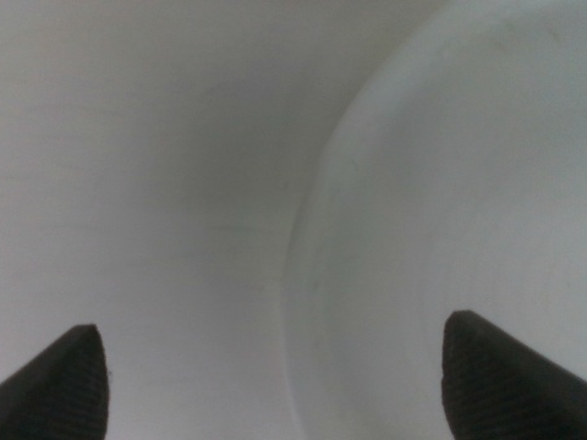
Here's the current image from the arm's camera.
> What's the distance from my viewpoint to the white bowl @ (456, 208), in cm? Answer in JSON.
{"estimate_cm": 16}
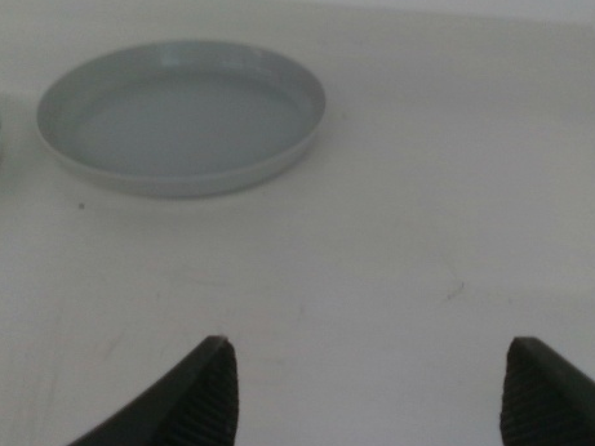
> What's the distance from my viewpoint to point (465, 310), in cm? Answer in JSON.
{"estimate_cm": 29}
